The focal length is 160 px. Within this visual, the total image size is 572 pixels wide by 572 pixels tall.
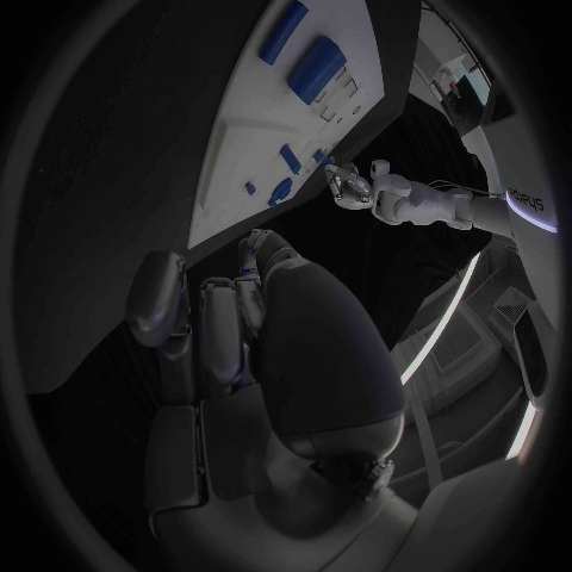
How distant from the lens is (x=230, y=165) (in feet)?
0.538

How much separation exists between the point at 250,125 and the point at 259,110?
1.8 cm

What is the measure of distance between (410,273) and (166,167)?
4.371 ft

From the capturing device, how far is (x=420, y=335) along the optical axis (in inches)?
70.55

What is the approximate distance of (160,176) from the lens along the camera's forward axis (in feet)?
0.399

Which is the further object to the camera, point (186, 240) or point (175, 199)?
point (186, 240)

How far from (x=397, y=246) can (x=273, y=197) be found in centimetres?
97.3

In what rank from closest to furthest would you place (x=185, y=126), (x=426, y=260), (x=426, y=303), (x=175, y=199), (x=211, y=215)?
(x=185, y=126) < (x=175, y=199) < (x=211, y=215) < (x=426, y=260) < (x=426, y=303)

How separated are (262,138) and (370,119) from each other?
0.407m

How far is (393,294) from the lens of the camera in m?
0.979

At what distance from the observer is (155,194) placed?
0.132 m

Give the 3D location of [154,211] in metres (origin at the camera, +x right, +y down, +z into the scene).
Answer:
(-0.152, -0.072, 0.147)

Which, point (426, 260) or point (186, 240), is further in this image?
point (426, 260)

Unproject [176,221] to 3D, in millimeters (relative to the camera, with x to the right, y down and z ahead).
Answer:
(-154, -77, 198)

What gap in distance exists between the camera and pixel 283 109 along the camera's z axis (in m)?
0.148

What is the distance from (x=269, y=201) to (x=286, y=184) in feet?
0.190

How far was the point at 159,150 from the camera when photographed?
0.099 m

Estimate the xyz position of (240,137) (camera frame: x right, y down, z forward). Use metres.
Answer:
(-0.044, -0.126, 0.138)

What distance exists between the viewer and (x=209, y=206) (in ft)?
0.653

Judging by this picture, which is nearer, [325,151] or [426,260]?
[325,151]

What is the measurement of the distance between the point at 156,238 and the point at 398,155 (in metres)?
1.440

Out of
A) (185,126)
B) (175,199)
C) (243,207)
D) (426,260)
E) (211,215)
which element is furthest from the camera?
(426,260)

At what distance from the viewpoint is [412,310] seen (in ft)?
3.270
